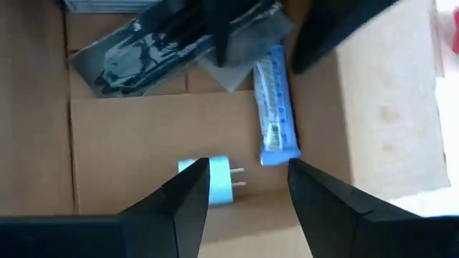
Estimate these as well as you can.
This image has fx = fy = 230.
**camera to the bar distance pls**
0.225 metres

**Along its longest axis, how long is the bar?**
0.104 metres

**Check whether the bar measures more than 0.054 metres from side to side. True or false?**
False

